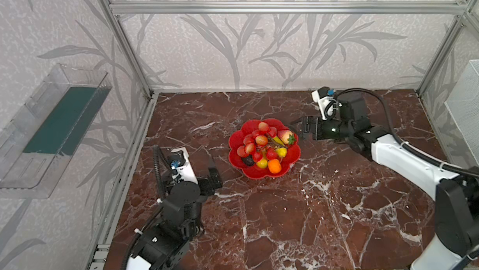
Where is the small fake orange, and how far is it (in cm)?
(274, 165), 95.7 cm
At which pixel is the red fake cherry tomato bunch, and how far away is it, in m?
(257, 145), 0.955 m
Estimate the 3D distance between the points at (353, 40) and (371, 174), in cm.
50.2
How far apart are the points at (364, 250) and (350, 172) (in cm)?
25.1
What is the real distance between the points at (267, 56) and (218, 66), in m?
0.210
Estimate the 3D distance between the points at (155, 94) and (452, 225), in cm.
115.5
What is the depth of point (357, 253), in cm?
82.8
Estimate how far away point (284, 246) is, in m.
0.838
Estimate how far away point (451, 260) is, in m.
0.538
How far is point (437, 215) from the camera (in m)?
0.499
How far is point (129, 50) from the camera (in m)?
1.072
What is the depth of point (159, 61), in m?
1.158
